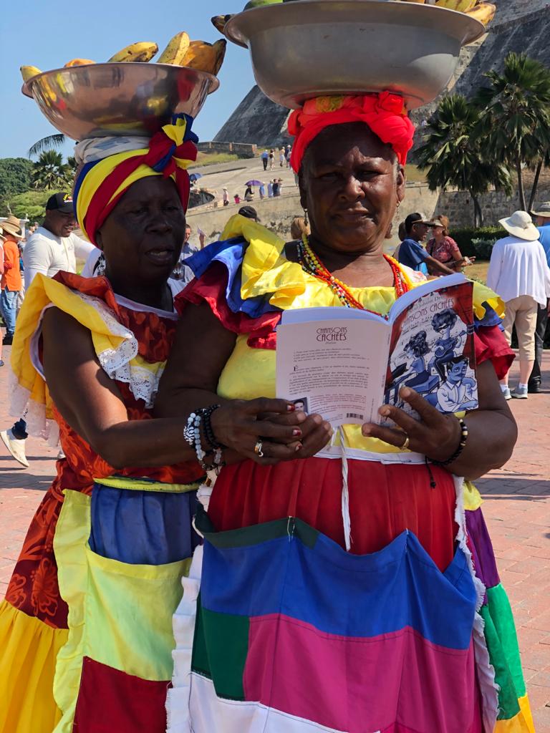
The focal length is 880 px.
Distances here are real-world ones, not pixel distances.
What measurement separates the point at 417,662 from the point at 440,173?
148 feet

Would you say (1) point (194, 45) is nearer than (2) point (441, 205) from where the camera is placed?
Yes

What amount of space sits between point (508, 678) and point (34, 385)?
1.57 meters

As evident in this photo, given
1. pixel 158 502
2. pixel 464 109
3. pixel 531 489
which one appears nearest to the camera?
pixel 158 502

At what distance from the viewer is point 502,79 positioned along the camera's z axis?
41844 millimetres

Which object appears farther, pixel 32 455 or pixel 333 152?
pixel 32 455

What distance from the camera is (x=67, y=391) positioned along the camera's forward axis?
2281 millimetres

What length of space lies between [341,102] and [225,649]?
1.41 meters

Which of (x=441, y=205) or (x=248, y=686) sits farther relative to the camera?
(x=441, y=205)

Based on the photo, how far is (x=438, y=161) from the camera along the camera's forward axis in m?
44.7

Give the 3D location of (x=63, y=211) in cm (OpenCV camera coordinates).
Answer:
(-177, -129, 732)

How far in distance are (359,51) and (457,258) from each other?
9.30m

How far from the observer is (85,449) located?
2.42 metres

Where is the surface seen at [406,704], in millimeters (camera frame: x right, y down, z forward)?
(307, 790, 2049)

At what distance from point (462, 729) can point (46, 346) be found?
1.44 metres

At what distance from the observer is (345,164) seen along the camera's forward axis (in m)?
2.27

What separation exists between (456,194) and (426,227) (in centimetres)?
4049

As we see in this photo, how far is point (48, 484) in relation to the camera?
6.46m

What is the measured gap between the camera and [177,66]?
2529mm

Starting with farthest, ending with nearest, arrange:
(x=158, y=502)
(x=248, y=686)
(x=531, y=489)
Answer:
(x=531, y=489) > (x=158, y=502) > (x=248, y=686)

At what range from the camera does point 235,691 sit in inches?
81.2

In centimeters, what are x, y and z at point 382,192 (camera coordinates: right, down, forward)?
(28, -46, 230)

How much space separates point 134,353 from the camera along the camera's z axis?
2350 mm
